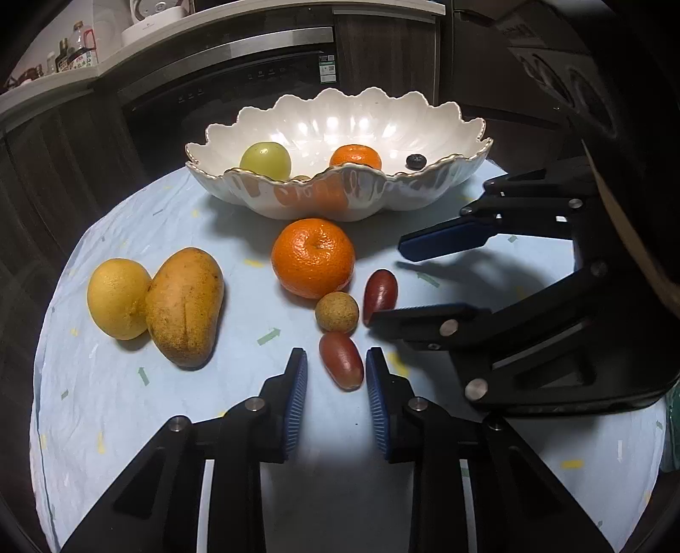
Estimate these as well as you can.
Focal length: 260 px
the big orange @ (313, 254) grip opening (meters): 0.044
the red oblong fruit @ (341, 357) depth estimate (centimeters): 11.7
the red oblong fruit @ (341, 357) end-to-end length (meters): 0.030
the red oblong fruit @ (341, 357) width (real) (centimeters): 1.6
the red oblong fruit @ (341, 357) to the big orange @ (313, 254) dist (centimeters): 5.4
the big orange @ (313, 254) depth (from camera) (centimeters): 13.4
